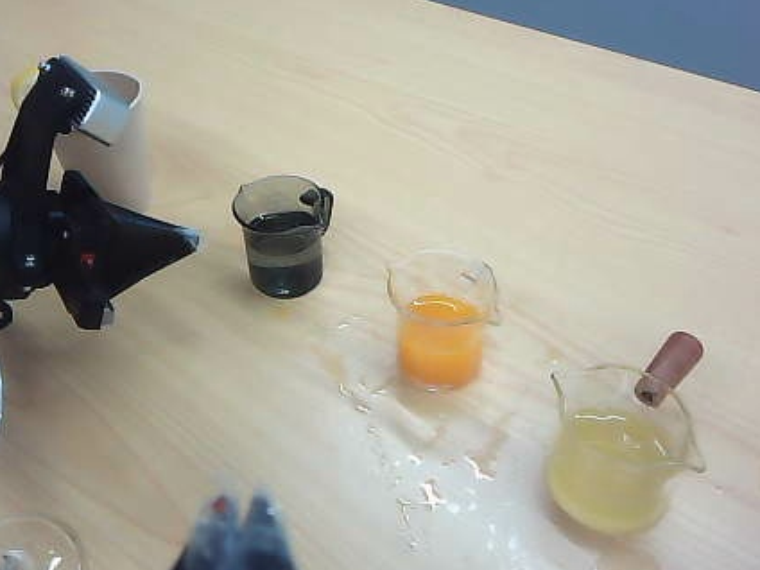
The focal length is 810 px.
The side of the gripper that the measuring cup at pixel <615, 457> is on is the right.
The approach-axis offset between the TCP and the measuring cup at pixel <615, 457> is 21.9 centimetres.
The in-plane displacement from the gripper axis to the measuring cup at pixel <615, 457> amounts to 15.1 centimetres to the right and 24.2 centimetres down.
